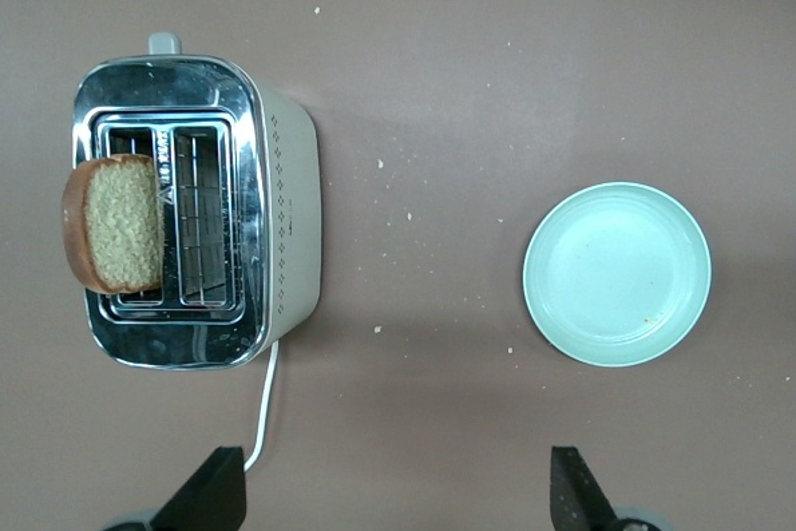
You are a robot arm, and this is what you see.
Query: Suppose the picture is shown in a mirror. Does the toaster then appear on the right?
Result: yes
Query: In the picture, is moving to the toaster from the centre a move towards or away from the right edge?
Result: away from
